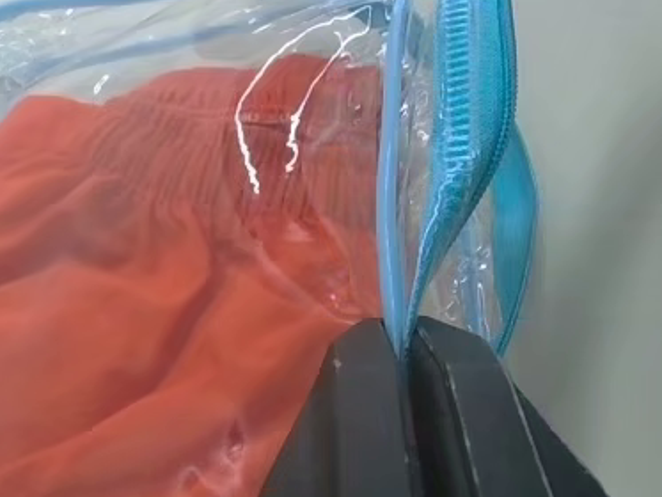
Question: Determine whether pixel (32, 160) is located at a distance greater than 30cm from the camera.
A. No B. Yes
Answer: A

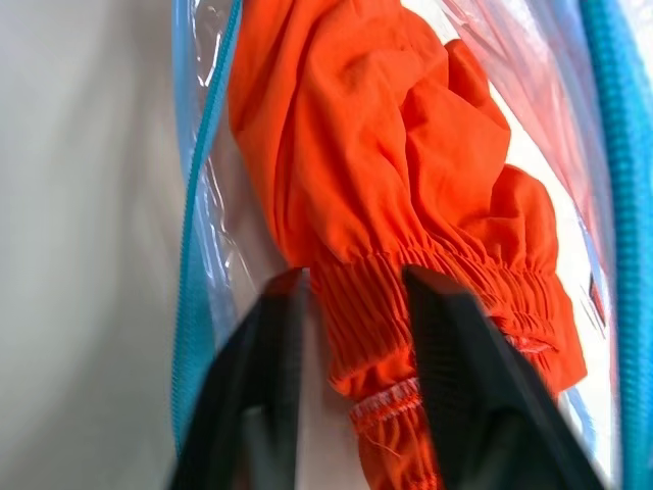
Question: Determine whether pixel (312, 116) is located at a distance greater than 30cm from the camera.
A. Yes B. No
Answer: B

